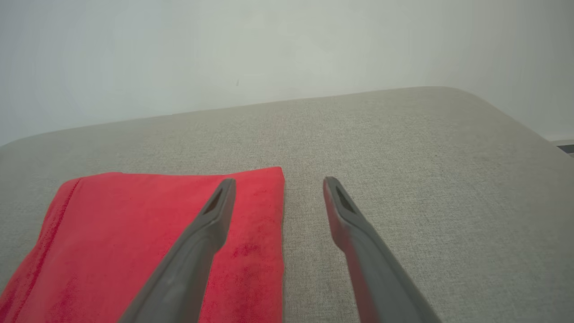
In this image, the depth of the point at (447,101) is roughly 35.0 centimeters.
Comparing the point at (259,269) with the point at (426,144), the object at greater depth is the point at (426,144).
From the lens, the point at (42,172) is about 30.2 centimeters away.
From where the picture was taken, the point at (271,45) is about 48.6 centimeters away.
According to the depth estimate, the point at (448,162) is 23.2 centimeters from the camera.
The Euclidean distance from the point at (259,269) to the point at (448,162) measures 22.3 centimeters.
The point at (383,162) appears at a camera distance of 23.9 centimeters.
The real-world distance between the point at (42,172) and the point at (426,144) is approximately 52.5 centimeters.
